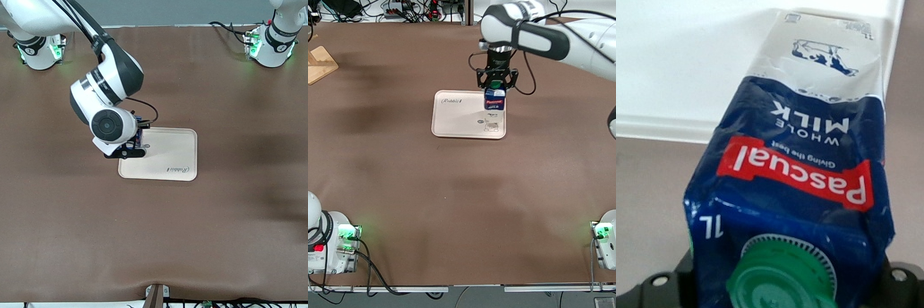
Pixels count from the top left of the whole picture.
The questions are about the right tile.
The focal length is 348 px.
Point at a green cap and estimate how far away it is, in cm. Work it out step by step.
Location: (782, 287)
Opposite edges: (727, 280), (834, 280)
Span in the image = 834 - 727 = 107 px
Physical span ≈ 3.3 cm
Distance from the camera = focal length · physical span / span in the image = 348 · 3.3 / 107 = 10.7 cm
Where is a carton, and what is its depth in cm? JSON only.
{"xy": [792, 166], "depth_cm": 12.7}
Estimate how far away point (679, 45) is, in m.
0.30
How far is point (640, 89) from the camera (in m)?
0.33
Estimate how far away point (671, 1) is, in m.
0.28
